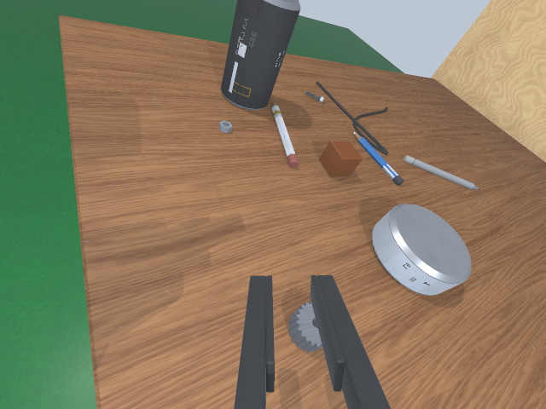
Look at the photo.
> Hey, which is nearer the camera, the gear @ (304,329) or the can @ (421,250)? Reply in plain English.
Comparing how far the gear @ (304,329) and the can @ (421,250) are from the camera, the nearer is the gear.
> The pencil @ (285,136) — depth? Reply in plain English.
The depth of the pencil @ (285,136) is 31.0 centimeters.
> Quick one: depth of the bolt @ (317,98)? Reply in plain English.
As far as I can tell, the bolt @ (317,98) is 42.2 centimeters from the camera.
